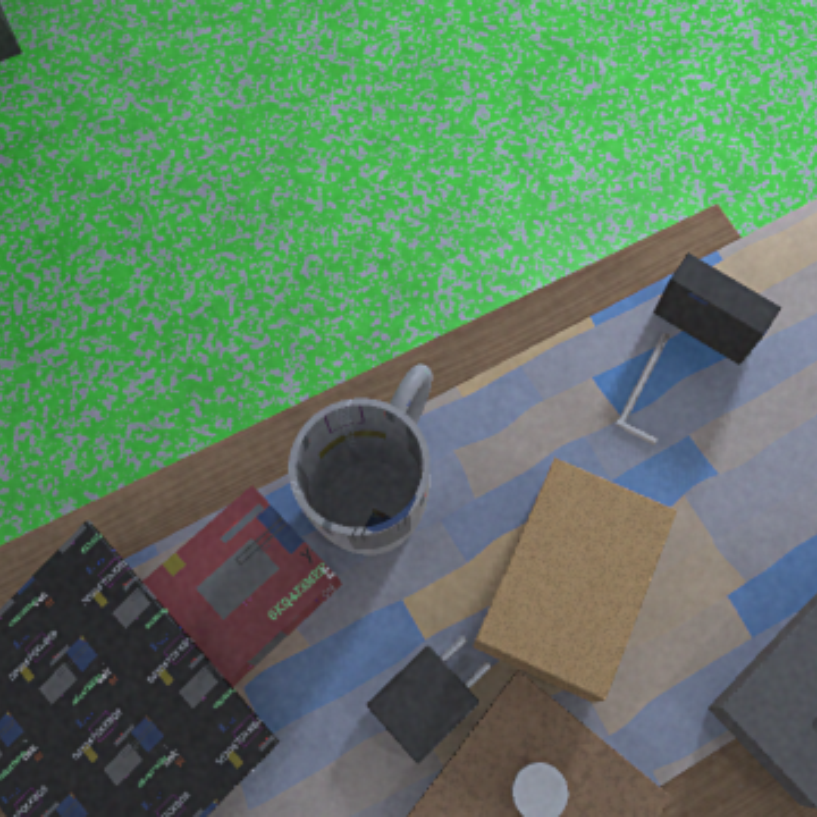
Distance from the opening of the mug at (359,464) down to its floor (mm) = 84
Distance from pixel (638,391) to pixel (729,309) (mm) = 72
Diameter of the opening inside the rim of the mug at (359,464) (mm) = 63
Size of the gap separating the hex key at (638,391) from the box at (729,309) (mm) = 8
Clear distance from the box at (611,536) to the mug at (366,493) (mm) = 52
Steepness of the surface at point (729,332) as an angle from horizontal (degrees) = 90
